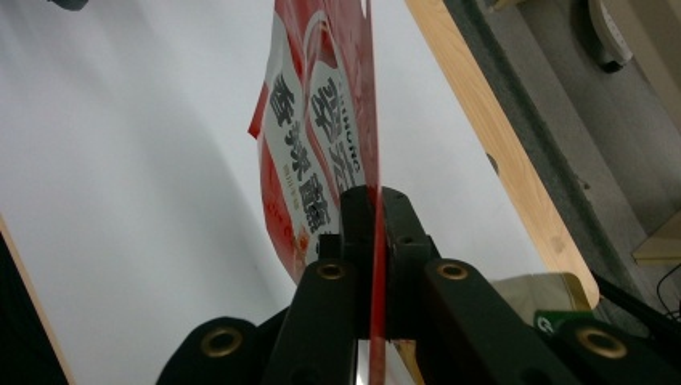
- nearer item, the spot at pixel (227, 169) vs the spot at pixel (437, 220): the spot at pixel (227, 169)
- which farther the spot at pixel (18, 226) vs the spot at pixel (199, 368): the spot at pixel (18, 226)
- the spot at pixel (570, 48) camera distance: 1.53 meters
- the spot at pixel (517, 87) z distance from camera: 1.39 meters
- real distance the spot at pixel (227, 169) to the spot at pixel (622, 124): 1.82 meters
